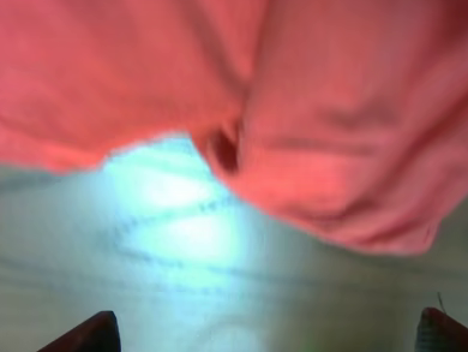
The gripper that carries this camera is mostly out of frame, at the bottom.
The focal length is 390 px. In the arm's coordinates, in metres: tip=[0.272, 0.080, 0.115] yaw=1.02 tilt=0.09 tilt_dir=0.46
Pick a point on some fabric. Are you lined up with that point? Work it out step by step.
Fabric: pixel (353, 93)
Where the gripper would land: (248, 153)
Offset right in the image ≈ 0.051 m
Offset up in the image ≈ 0.033 m
Image right, in the arm's axes = (cos(yaw), sin(yaw)) = (cos(1.02), sin(1.02)) = (0.523, 0.852)
Image up, in the arm's axes = (-sin(yaw), cos(yaw)) = (-0.852, 0.523)
Move = offset right × image right + offset up × image up = 0.051 × (0.523, 0.852) + 0.033 × (-0.852, 0.523) = (-0.001, 0.061) m
New position = tip + move = (0.272, 0.080) + (-0.001, 0.061) = (0.271, 0.141) m
Distance to move = √((-0.001)² + 0.061²) = 0.061 m
Lined up (within 0.02 m)? 0.061 ≥ 0.02, so no
